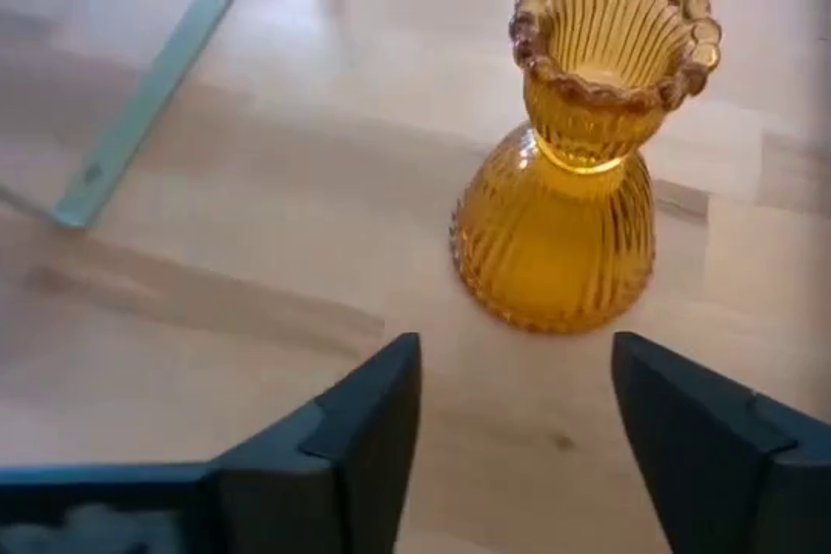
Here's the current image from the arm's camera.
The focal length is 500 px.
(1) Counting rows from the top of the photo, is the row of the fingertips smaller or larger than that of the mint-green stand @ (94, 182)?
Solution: Larger.
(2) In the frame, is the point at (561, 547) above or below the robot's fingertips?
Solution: Below.
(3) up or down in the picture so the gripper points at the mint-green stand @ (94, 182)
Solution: Up.
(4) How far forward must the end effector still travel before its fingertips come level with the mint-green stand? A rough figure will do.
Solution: 0.09 m.
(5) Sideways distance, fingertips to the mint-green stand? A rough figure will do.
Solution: Left by 0.15 m.
